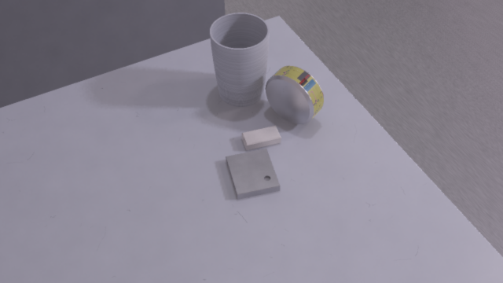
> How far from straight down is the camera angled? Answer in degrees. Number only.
42
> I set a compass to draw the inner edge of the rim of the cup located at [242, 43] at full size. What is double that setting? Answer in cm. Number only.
8
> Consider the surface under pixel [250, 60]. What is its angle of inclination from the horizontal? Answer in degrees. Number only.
88
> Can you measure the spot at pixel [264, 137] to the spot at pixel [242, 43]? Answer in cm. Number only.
16
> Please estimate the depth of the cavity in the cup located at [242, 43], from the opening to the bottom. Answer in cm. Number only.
12
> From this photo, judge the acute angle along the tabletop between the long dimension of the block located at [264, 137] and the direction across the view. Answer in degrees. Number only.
16
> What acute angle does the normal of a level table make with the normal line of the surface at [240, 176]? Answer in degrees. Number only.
0
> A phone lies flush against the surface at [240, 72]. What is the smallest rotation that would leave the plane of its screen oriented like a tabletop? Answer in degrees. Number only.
87
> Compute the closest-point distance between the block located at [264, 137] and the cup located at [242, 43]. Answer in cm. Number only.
6
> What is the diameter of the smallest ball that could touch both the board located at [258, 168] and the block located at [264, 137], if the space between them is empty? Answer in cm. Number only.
1
